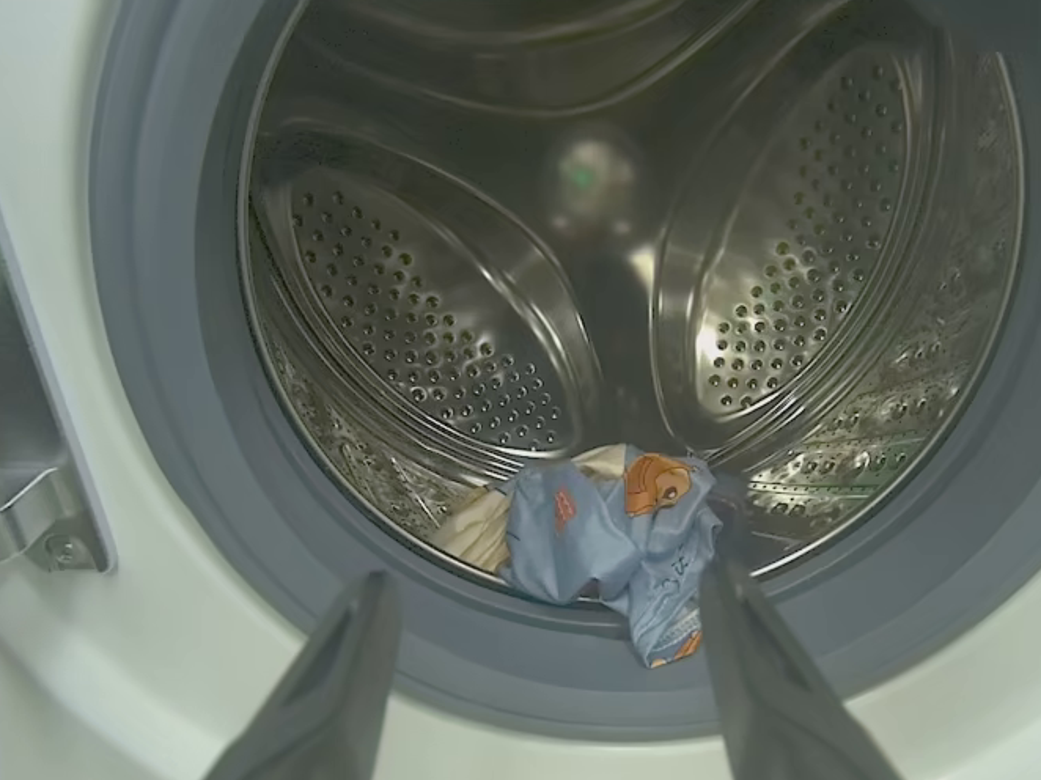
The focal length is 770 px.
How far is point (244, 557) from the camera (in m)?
0.262
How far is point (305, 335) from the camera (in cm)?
60.1
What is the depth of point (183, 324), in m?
0.221
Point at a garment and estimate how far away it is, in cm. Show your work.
Position in the image: (609, 519)
Edges: (559, 603), (644, 454)
Span in the image = √((644 - 559)² + (603 - 454)²) = 172 px
Physical span ≈ 8.1 cm
Distance from the camera = focal length · physical span / span in the image = 770 · 8.1 / 172 = 36.3 cm
